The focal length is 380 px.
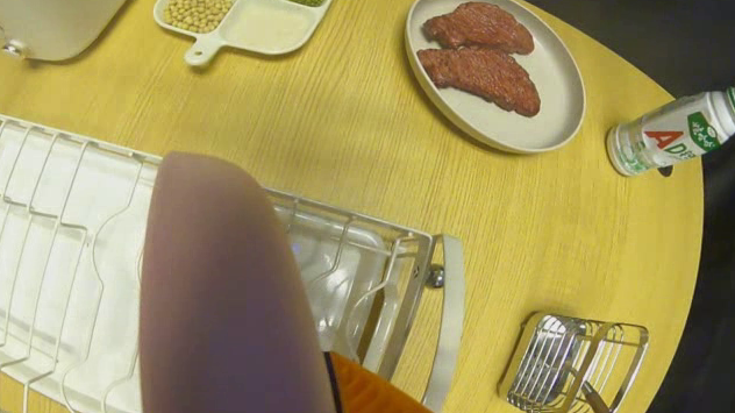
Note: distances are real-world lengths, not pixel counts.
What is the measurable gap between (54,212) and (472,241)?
347 millimetres

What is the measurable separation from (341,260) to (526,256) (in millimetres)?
168

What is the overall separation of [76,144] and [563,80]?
47.7cm

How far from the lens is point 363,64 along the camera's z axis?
32.4cm

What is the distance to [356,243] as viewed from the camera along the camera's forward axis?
0.272 m

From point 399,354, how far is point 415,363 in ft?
0.322

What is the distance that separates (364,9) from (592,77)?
0.991 feet

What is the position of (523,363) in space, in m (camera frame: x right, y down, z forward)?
(0.138, 0.147, 0.277)

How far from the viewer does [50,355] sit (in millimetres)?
204

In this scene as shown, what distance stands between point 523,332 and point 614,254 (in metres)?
0.151

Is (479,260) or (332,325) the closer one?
(332,325)

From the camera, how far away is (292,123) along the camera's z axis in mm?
296

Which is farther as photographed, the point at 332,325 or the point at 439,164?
the point at 439,164

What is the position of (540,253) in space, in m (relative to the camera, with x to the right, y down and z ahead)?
(0.159, 0.047, 0.322)

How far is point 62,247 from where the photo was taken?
0.745 ft

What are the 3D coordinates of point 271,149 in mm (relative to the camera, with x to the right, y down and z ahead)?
(-74, -51, 287)

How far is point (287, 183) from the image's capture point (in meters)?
0.284

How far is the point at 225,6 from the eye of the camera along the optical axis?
292 mm

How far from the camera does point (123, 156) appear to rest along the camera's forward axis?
24.8 centimetres

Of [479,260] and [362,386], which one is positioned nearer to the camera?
[362,386]

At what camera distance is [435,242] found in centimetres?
20.9
